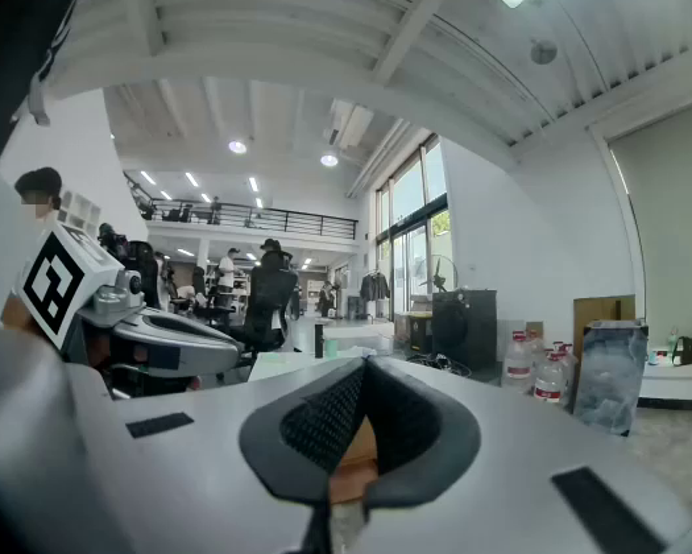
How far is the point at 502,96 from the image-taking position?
1128 millimetres

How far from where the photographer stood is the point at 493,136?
167.9cm

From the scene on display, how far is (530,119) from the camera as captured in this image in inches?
47.94

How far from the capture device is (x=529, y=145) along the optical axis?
5.143 feet
